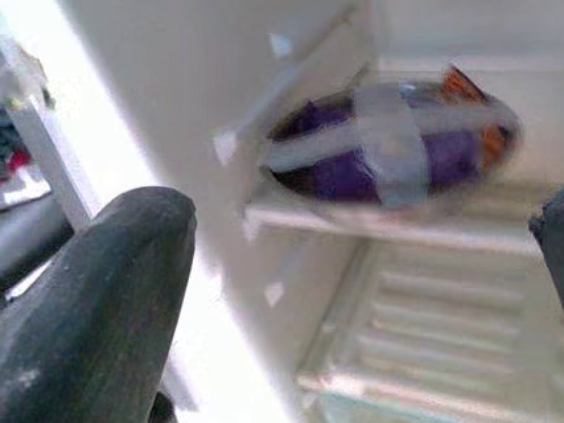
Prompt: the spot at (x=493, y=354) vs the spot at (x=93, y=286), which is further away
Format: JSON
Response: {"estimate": "spot at (x=493, y=354)"}

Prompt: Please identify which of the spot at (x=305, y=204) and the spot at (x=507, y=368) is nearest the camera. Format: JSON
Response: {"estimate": "spot at (x=305, y=204)"}

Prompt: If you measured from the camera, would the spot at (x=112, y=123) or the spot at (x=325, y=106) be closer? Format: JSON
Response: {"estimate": "spot at (x=112, y=123)"}

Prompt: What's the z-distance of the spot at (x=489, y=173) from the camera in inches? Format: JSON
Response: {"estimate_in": 10.9}

